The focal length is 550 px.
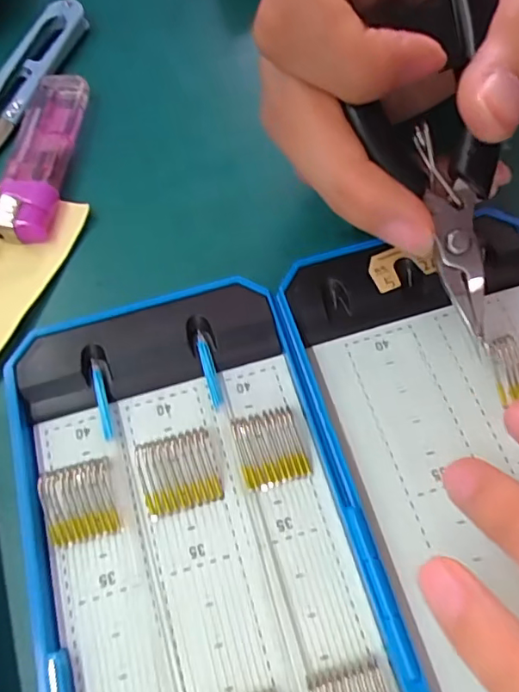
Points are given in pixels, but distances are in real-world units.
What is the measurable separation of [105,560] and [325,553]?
0.200 ft

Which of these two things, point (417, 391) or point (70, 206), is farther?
point (70, 206)

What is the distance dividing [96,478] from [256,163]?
0.150 m

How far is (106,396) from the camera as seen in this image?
0.555ft

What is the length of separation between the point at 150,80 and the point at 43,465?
0.181 metres

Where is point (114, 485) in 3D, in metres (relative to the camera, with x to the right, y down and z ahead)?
(-0.042, 0.041, 0.158)

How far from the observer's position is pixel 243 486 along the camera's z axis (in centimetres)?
15.6

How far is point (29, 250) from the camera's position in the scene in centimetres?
20.5

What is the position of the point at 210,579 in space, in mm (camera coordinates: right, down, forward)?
(-13, 63, 147)

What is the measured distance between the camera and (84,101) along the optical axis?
0.774ft

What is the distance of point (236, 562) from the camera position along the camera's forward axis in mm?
149

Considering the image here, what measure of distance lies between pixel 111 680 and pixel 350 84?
16.0 centimetres

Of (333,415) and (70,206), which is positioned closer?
(333,415)

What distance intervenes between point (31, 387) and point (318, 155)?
0.356ft

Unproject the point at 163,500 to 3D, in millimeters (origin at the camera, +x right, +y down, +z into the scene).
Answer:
(-27, 44, 155)

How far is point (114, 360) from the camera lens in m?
0.172

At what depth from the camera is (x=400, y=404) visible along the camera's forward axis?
0.166 m

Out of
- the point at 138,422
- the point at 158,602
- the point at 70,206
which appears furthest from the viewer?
the point at 70,206

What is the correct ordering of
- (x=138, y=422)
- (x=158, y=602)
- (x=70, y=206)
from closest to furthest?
1. (x=158, y=602)
2. (x=138, y=422)
3. (x=70, y=206)

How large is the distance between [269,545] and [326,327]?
7.0cm

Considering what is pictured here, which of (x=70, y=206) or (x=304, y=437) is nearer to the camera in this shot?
(x=304, y=437)

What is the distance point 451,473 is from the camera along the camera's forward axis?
0.457 feet

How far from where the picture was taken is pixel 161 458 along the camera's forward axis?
156 mm
